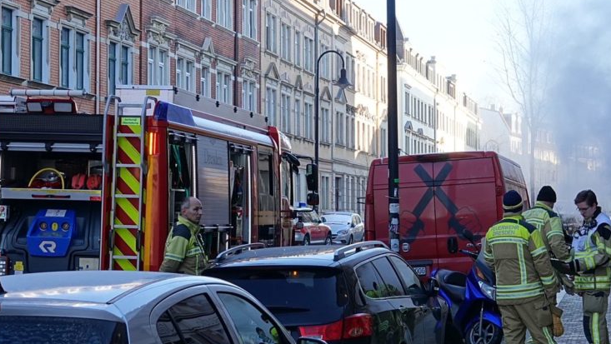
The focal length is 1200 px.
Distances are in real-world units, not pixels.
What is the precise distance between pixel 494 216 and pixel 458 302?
4233mm

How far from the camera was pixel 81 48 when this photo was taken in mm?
33985

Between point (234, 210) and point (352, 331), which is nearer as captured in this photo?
point (352, 331)

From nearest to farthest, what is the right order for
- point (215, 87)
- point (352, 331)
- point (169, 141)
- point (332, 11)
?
point (352, 331), point (169, 141), point (215, 87), point (332, 11)

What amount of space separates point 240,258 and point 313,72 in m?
52.0

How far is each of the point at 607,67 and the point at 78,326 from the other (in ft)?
80.5

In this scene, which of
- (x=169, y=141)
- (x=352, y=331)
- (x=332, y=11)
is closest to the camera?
(x=352, y=331)

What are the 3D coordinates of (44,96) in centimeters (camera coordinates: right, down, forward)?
(-271, -79, 1280)

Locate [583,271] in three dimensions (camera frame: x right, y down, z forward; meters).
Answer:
(2.62, 0.94, 11.19)

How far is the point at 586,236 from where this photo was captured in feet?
37.3

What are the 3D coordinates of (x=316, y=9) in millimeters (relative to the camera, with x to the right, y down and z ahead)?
(548, -8148, 60440)

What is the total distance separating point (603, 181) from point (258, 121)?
1195cm

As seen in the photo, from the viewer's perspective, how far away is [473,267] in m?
13.4

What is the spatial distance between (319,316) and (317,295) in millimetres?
188

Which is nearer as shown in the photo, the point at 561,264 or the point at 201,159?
the point at 561,264

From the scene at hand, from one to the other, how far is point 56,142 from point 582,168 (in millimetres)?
22978

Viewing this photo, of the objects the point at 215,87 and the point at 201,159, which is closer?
the point at 201,159

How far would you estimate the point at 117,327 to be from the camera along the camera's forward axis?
465 centimetres

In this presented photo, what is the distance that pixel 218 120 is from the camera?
14.8 m

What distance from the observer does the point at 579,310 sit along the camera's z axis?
62.9 feet

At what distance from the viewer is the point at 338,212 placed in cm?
4717

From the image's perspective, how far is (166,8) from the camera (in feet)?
131

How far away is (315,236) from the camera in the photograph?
37.3 m
